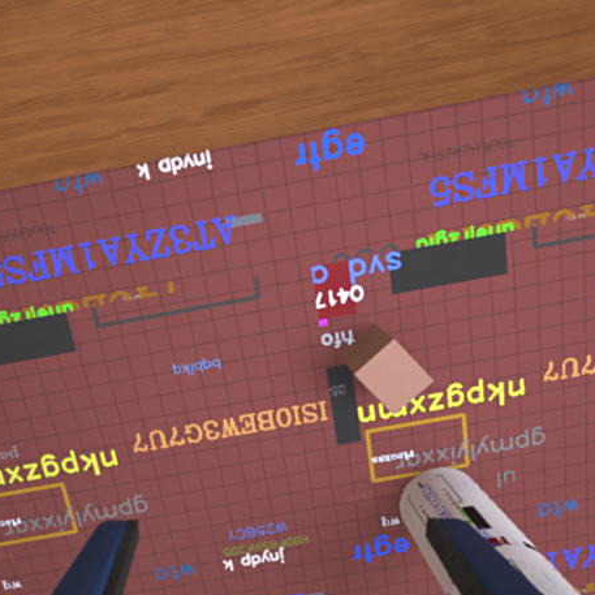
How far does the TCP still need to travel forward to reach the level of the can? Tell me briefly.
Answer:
Around 0.131 m to go.
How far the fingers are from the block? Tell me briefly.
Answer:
About 0.165 m from the block.
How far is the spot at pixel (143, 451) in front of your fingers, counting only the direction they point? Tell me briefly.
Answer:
Approximately 0.181 m.
